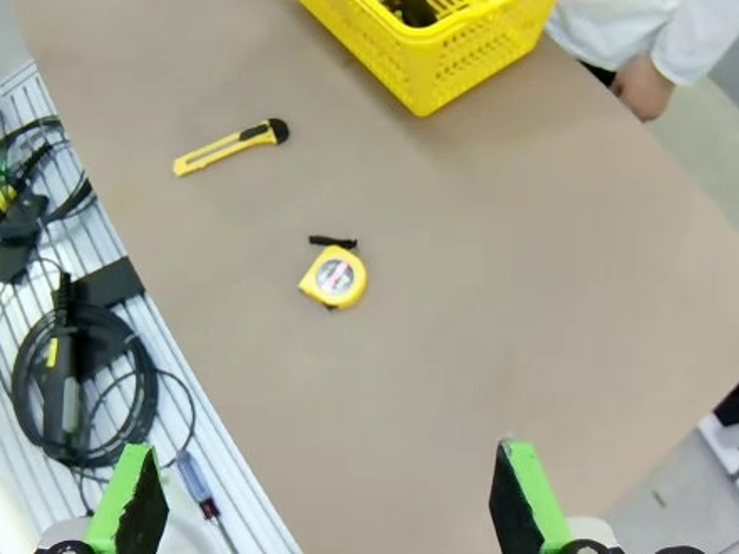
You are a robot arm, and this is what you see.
Depth reading at the basket at (490, 42) (cm)? No need to be exact.
~61 cm
Distance between the surface at (238, 200) and the basket at (490, 42) please
Report lengths in cm. No need to be exact.
~33 cm
I want to know how far the surface at (664, 193) is from the surface at (671, 273). Report lengths in cm. No need to be exact.
~10 cm
